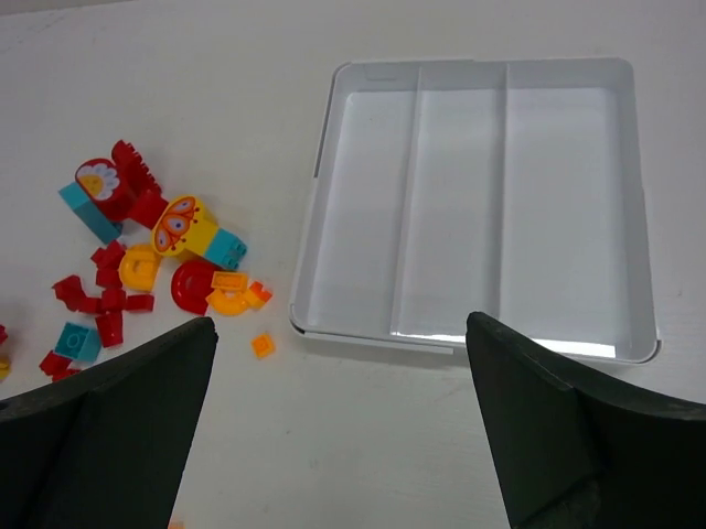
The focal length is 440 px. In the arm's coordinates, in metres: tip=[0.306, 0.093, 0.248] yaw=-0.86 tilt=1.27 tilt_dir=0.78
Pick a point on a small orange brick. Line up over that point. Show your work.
Small orange brick: at (263, 345)
Going straight down, the gripper lands at: (408, 393)
Gap right in the picture ≈ -0.127 m
Gap up in the picture ≈ 0.044 m
Picture right, in the arm's axes = (cos(yaw), sin(yaw)) = (cos(-0.86), sin(-0.86)) = (0.652, -0.758)
Picture up, in the arm's axes = (-sin(yaw), cos(yaw)) = (0.758, 0.652)
Move = gap right * picture right + gap up * picture up = -0.127 * (0.652, -0.758) + 0.044 * (0.758, 0.652) = (-0.049, 0.125) m
Goal = tip + move = (0.306, 0.093) + (-0.049, 0.125) = (0.257, 0.218) m
Length of the move = sqrt((-0.049)^2 + 0.125^2) = 0.134 m
Lined up before moving (within 0.02 m)? 0.134 >= 0.02, so no
